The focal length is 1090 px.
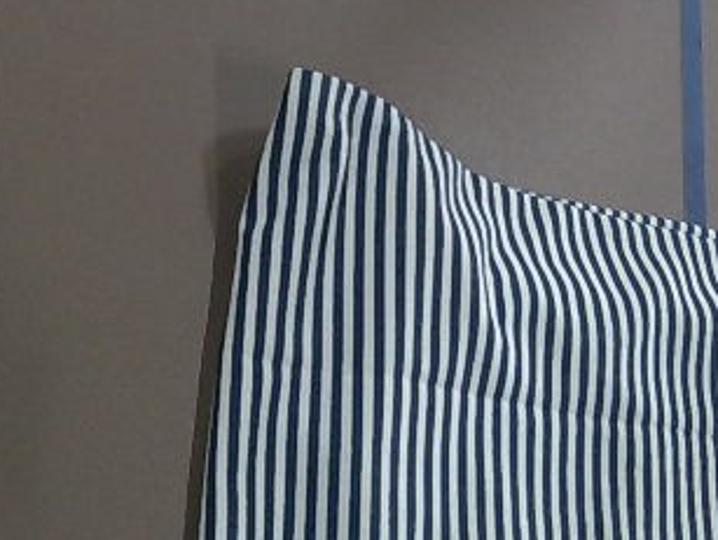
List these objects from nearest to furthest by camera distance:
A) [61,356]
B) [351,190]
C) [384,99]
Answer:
[61,356], [351,190], [384,99]

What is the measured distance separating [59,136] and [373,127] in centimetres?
9.5

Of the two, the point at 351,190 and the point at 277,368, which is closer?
the point at 277,368

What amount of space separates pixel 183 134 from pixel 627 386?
0.165 meters

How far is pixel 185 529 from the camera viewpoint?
0.291 metres

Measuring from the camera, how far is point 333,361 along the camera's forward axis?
1.049 ft

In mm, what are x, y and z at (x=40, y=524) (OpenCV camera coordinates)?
(-83, 66, 276)

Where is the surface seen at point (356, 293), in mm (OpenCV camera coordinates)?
(-1, 7, 328)

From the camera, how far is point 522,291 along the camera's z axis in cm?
35.4

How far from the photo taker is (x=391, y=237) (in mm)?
336

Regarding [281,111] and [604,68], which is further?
[604,68]

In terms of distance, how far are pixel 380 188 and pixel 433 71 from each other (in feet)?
0.203

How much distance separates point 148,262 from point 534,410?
0.424ft

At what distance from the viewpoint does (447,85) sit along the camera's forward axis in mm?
380

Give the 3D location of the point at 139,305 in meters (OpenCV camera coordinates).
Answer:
(-0.063, 0.010, 0.308)

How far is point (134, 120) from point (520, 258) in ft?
0.432

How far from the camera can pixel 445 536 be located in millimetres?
317

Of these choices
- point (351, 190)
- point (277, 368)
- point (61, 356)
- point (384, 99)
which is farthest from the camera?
point (384, 99)

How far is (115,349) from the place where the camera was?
11.83 inches

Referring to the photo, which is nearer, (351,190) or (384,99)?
(351,190)

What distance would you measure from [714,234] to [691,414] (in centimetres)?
7.5

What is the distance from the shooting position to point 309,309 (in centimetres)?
32.2

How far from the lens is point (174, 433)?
0.299 meters
